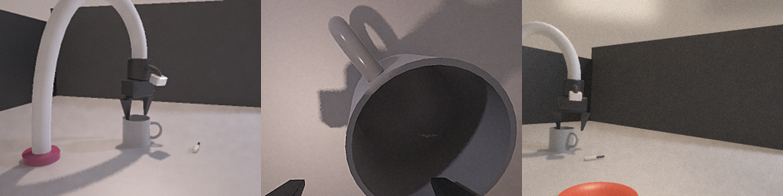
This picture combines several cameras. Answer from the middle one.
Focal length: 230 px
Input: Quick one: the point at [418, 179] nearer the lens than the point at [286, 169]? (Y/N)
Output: Y
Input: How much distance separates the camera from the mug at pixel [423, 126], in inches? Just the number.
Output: 7.3
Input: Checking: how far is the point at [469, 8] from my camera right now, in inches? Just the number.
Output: 6.9
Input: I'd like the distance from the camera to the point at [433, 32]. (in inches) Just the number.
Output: 6.9
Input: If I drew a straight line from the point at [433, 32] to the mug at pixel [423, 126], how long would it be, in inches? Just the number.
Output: 2.8
